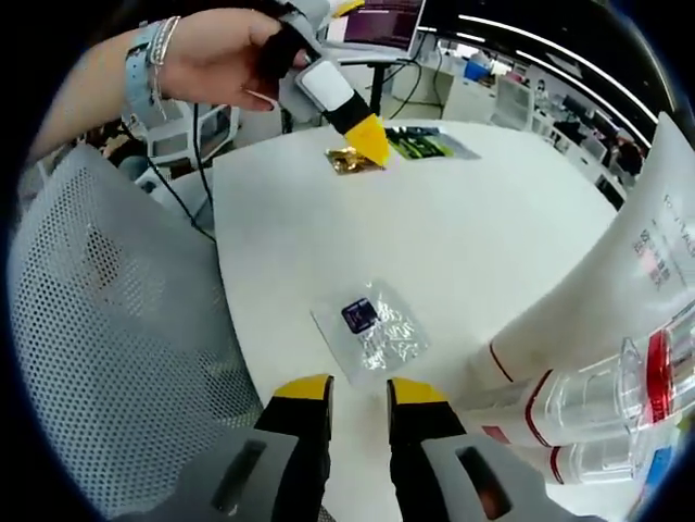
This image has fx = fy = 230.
The white table at 489,228 lies at roughly 23 cm from the camera.
The gold sachet at 350,161 lies at roughly 27 cm from the camera.
The point at 471,247 lies at roughly 21 cm from the camera.
